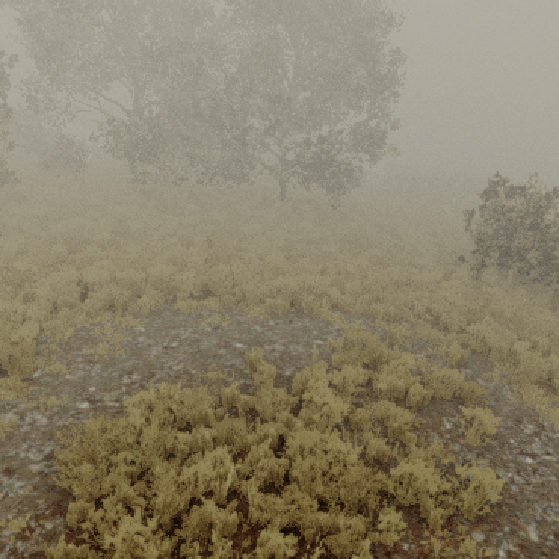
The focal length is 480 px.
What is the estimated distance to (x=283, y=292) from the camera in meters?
12.6

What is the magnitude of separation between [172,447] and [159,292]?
245 inches

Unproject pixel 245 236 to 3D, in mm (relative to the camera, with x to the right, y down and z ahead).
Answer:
(-1180, -1499, 18569)

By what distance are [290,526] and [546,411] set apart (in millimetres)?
5862

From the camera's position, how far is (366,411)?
8107 mm

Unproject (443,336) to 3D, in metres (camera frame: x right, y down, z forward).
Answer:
(3.87, 1.35, 10.94)

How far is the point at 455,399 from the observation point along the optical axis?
873 centimetres

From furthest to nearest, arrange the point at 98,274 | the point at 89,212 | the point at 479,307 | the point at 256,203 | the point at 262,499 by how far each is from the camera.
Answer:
the point at 256,203
the point at 89,212
the point at 479,307
the point at 98,274
the point at 262,499

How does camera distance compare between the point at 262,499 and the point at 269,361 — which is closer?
the point at 262,499

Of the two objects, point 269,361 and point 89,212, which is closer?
point 269,361

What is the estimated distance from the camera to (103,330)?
34.2 feet

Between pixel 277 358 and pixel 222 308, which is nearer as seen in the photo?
pixel 277 358

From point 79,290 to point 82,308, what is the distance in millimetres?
1085

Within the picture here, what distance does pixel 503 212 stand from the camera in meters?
16.4

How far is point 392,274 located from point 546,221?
5.52 meters

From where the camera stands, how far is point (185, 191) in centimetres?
2487

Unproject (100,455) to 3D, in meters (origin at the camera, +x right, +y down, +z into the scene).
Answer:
(-2.17, 2.18, 5.95)

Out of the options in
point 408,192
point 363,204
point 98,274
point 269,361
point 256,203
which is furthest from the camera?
point 408,192

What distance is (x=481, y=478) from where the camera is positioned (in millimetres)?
5715

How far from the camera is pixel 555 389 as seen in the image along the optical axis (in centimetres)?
946

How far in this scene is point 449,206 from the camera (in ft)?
103

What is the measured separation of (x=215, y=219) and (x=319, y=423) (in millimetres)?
13617

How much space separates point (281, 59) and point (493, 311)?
54.1 ft
